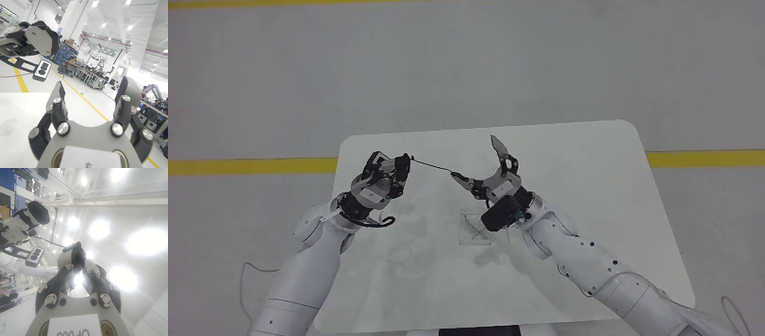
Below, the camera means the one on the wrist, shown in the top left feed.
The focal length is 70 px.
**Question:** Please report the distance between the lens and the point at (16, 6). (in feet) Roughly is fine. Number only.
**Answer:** 18

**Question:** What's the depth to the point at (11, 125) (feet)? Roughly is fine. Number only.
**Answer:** 1

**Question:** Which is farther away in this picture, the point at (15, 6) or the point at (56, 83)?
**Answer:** point at (15, 6)

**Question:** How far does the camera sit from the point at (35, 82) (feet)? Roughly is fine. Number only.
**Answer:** 6

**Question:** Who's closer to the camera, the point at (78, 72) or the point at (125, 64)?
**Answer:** point at (78, 72)

